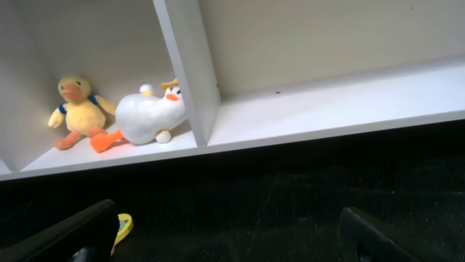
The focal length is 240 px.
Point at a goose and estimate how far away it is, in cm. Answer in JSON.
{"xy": [149, 116], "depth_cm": 33.5}
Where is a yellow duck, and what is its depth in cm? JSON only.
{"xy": [73, 105], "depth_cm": 42.4}
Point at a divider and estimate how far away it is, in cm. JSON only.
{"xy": [184, 66], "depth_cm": 27.8}
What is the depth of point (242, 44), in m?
0.44
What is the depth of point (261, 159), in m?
0.41
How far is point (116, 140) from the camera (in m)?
0.37
